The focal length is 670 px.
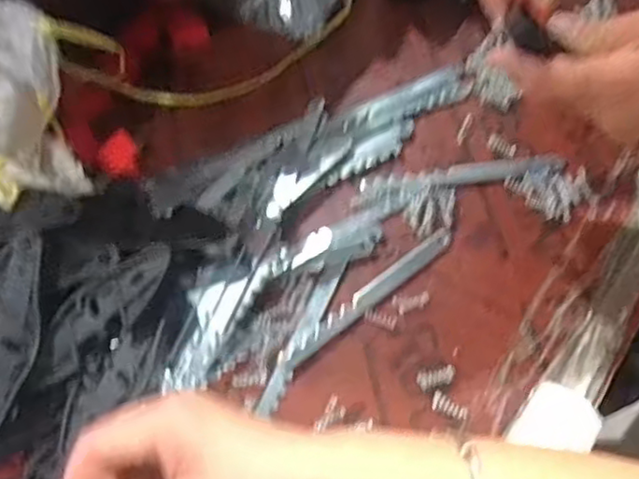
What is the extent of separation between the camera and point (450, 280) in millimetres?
452

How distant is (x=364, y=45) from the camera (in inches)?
23.34

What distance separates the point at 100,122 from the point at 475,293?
31.5 centimetres

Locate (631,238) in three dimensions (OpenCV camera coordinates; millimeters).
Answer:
(216, 0, 460)

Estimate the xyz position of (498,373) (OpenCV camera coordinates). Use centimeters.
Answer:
(11.4, 8.6, 41.6)

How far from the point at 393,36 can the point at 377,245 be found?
0.214 metres

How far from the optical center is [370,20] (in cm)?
59.9

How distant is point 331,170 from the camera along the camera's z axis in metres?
0.504

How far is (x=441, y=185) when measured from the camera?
49.1 cm

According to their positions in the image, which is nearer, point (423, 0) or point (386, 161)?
point (386, 161)

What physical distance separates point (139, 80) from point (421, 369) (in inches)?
13.74

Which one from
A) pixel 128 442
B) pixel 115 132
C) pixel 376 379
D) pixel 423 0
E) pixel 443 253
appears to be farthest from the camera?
pixel 423 0

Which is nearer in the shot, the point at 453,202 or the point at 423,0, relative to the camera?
the point at 453,202

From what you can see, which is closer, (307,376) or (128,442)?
(128,442)

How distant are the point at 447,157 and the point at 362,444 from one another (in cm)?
25.7

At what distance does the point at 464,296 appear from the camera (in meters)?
0.447

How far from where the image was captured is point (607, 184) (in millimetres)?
485

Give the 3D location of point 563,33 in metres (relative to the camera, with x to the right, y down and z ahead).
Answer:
(0.136, -0.113, 0.386)

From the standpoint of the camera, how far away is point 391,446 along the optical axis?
0.326 metres

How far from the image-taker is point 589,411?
391 millimetres

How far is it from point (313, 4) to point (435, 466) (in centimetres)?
39.2

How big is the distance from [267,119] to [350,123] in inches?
2.99

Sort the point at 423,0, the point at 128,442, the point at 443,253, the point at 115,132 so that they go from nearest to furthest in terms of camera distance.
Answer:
the point at 128,442, the point at 443,253, the point at 115,132, the point at 423,0
